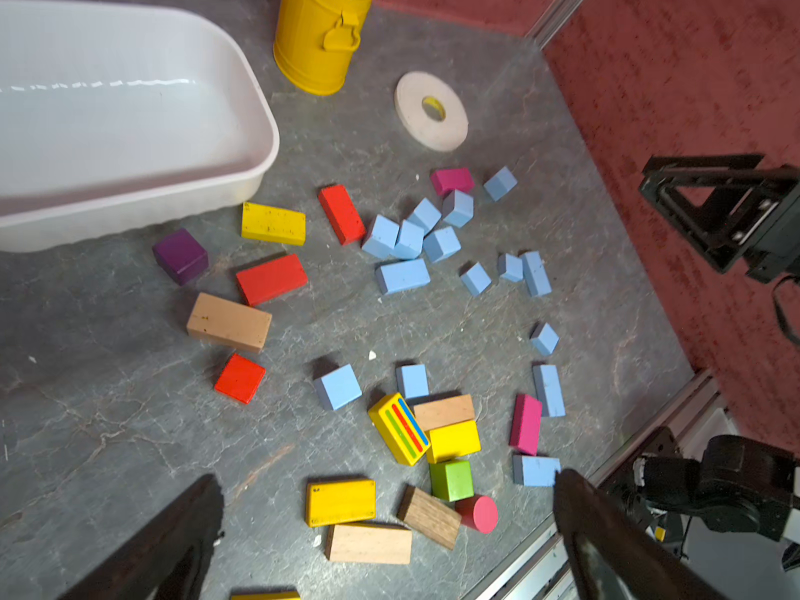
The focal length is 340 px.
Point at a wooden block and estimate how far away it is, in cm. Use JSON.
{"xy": [223, 321], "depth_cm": 27.5}
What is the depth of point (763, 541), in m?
0.554
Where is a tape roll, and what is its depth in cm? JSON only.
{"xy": [420, 88], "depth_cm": 49.7}
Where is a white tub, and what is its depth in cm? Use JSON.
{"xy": [93, 121], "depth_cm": 30.0}
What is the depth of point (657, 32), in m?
0.589
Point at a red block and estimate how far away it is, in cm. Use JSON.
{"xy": [333, 196], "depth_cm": 37.4}
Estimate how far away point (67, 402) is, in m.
0.243
